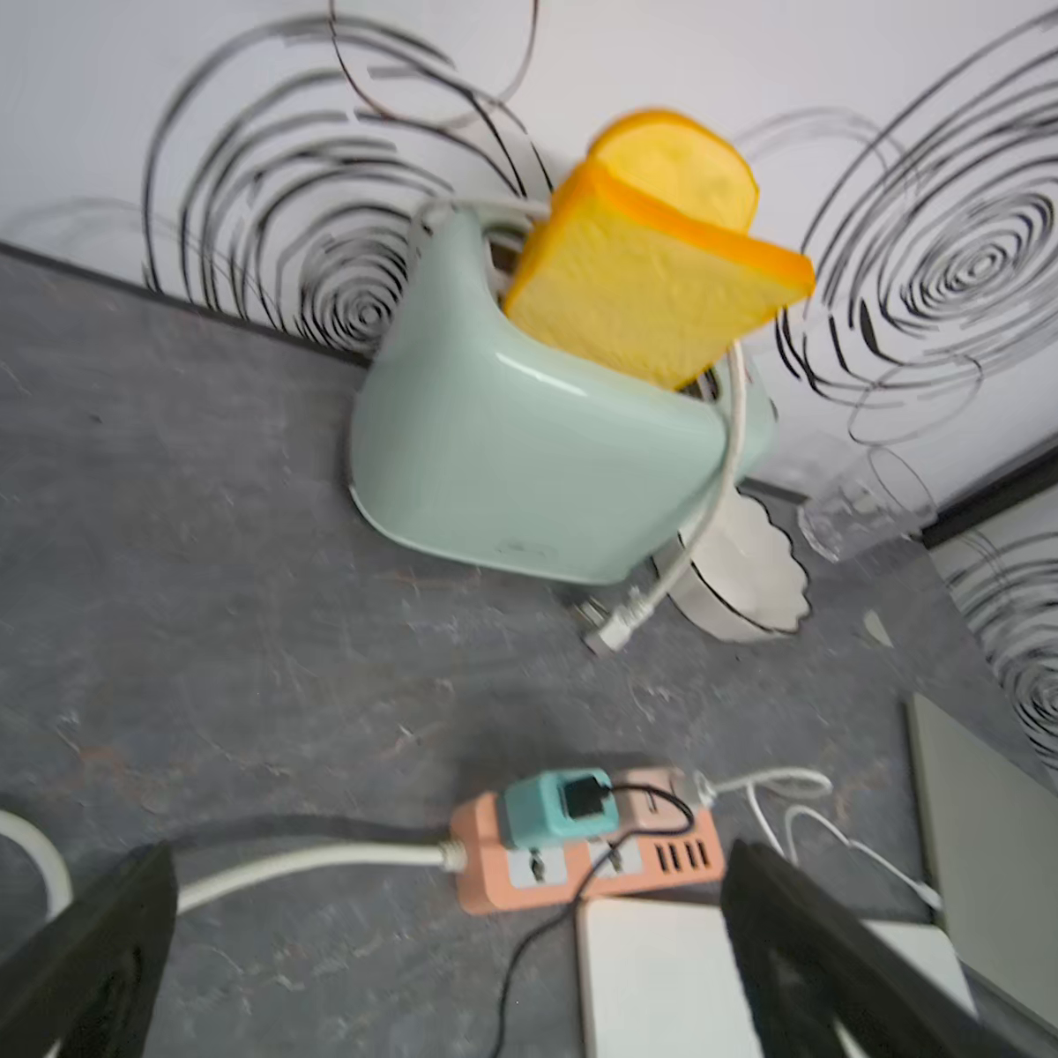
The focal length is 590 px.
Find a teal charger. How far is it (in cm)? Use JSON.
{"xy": [554, 809], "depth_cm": 26.1}
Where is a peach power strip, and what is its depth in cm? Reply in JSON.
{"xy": [513, 879], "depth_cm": 28.7}
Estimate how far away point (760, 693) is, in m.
0.47
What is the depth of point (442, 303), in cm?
28.8
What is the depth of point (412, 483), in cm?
33.7
